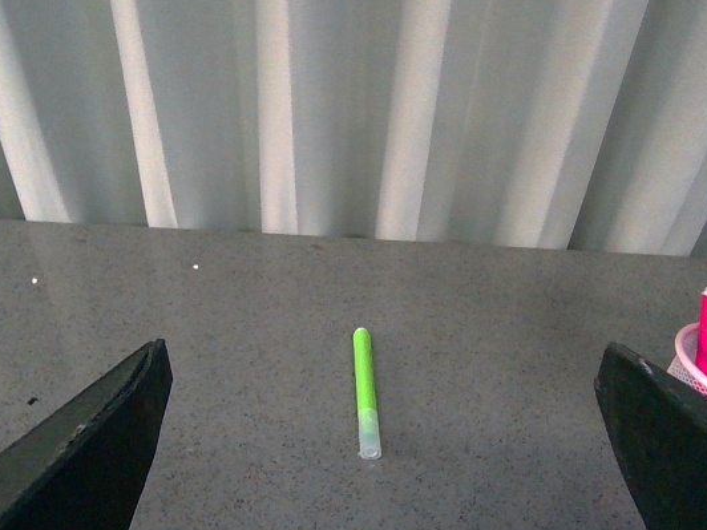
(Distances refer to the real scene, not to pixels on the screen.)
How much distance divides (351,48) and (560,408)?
413 millimetres

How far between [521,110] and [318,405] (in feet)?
1.353

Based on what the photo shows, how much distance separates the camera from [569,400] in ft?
1.528

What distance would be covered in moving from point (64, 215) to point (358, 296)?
39.8 centimetres

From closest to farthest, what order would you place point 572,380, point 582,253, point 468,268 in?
point 572,380, point 468,268, point 582,253

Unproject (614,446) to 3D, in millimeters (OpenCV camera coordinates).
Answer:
(46, 32, 96)

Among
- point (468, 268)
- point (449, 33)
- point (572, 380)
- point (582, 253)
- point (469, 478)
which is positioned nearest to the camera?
point (469, 478)

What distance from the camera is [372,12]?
0.552m

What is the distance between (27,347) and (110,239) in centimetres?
19.5

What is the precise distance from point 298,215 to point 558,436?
0.374m

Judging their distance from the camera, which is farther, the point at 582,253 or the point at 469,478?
the point at 582,253

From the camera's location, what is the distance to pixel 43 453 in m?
0.067

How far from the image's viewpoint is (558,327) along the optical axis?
0.550 m

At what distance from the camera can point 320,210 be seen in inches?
25.89

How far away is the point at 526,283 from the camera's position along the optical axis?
24.19 inches

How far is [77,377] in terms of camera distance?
444 millimetres

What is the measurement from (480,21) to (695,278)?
1.308ft

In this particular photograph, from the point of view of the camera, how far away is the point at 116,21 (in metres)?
0.517

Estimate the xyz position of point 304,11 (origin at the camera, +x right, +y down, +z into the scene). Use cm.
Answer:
(-4.8, -25.2, 51.6)

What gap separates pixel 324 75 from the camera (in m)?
0.567

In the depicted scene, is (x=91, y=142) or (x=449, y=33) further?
(x=91, y=142)

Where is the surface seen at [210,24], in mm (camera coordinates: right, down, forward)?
(-154, -259, 555)

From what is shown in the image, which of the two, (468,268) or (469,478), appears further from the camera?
(468,268)
